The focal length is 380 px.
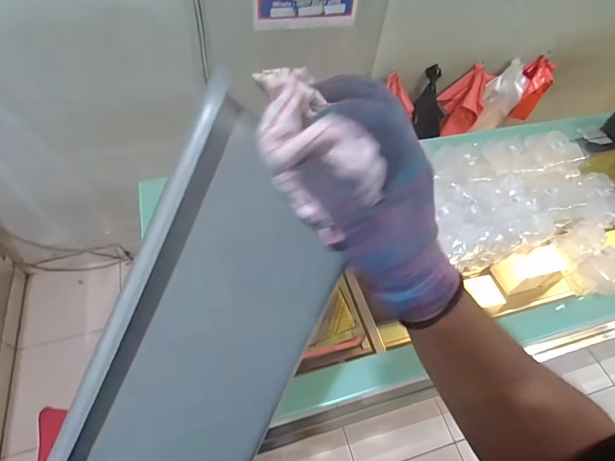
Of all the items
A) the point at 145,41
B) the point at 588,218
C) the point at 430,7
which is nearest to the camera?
the point at 588,218

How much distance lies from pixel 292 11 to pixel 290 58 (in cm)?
12.8

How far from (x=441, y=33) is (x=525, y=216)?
0.85 meters

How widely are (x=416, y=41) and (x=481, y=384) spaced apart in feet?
4.29

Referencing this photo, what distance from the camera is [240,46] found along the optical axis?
111.5 centimetres

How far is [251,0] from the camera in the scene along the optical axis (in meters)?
1.04

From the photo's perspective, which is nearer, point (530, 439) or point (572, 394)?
point (530, 439)

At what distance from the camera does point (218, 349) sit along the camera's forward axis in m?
0.26

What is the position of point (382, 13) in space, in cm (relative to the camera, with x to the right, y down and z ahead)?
(24.0, -69.6, 121.1)

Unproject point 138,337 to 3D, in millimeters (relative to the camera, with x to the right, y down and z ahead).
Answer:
(-106, 67, 236)

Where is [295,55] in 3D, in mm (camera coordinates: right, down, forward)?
(-37, -538, 1162)

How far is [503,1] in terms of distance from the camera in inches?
51.37

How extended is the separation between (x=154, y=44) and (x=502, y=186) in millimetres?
993

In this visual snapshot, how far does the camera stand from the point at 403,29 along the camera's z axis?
1.27 m

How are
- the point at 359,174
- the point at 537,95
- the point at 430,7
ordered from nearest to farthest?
the point at 359,174 < the point at 430,7 < the point at 537,95

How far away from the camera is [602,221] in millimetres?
840

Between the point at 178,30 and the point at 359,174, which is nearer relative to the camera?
the point at 359,174

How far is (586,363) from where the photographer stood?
158.5 centimetres

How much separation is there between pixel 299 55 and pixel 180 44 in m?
0.35

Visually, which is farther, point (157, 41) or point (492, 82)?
point (492, 82)

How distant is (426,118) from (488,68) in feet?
0.97

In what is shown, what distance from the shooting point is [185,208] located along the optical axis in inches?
9.12

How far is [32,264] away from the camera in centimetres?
153.7
